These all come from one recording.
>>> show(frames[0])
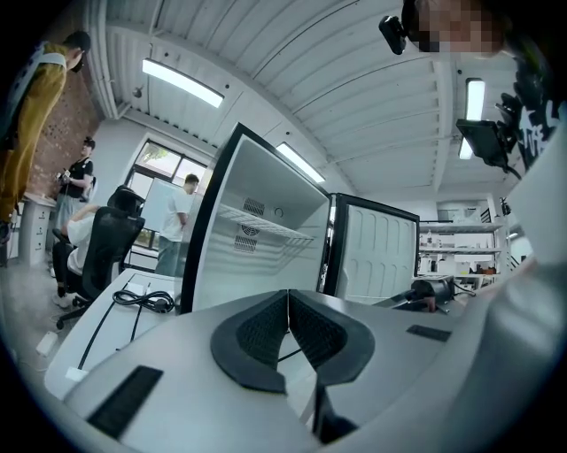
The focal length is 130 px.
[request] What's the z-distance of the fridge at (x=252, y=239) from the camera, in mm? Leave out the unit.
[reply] 505
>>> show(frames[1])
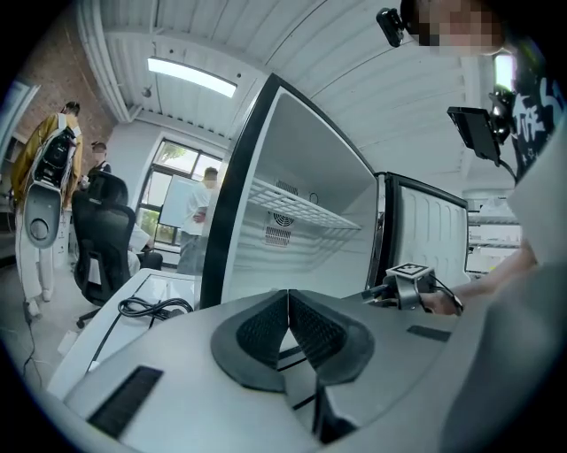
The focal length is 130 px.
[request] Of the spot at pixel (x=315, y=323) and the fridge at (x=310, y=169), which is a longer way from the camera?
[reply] fridge at (x=310, y=169)
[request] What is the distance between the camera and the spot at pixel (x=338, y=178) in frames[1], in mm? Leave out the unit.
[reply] 382
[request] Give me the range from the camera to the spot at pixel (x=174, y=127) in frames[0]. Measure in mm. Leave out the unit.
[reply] 1975
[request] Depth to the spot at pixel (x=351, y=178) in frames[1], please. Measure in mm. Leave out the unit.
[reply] 369
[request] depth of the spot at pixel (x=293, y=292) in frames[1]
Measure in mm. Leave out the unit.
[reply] 100
